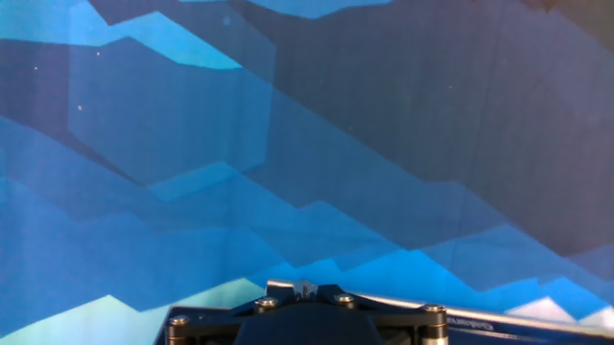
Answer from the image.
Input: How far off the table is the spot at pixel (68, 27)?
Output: about 0 cm
